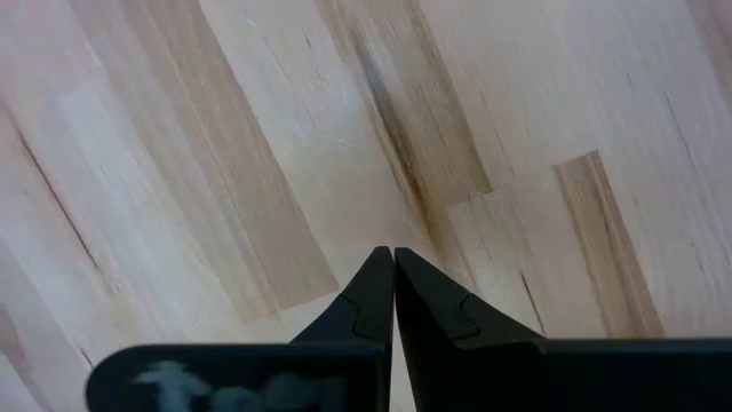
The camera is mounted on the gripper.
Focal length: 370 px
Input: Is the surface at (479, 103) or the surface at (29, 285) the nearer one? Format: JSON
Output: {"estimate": "surface at (479, 103)"}
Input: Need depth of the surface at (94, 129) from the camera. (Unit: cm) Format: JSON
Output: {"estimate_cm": 13.5}
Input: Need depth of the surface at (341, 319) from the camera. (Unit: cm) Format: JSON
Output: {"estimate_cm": 6.5}
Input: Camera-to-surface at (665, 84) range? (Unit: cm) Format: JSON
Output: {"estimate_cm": 9.3}
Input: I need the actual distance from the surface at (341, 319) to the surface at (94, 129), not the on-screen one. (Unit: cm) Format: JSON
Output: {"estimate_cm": 12.8}
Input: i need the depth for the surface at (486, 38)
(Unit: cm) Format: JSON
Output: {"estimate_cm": 10.0}
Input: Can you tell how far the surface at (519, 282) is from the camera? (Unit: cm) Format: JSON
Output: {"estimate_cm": 11.4}
